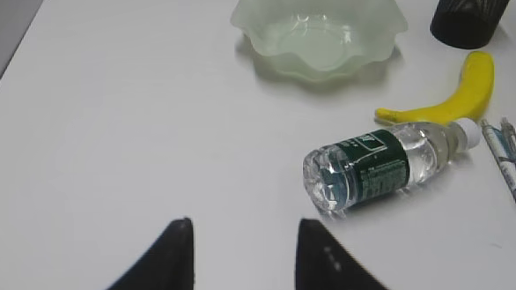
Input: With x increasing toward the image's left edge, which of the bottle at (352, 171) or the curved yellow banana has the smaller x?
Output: The curved yellow banana
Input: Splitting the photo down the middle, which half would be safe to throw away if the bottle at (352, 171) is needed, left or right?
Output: Left
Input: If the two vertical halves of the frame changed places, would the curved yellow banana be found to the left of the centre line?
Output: Yes
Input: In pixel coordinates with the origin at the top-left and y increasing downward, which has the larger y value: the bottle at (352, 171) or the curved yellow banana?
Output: The bottle
